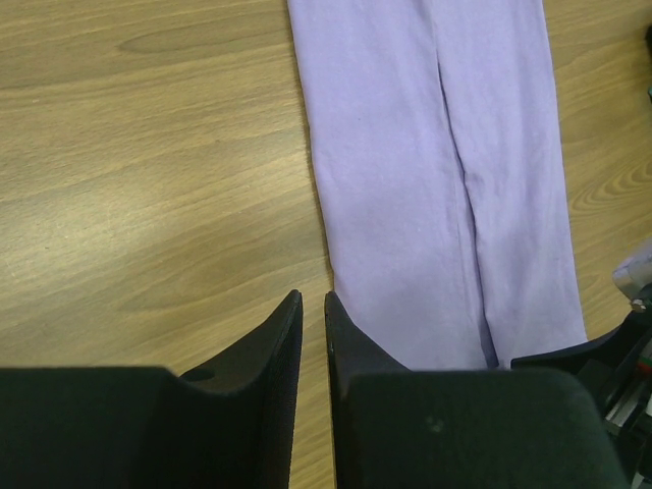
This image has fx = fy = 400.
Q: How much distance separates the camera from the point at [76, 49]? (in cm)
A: 23.0 centimeters
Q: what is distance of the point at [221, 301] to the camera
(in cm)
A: 26.3 centimeters
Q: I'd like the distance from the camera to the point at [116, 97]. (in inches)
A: 9.4 inches
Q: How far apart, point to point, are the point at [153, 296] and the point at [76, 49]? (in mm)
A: 152 millimeters
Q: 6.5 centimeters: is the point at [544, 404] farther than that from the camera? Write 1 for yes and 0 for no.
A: 0
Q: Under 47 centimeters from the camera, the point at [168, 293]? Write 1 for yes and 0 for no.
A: 1
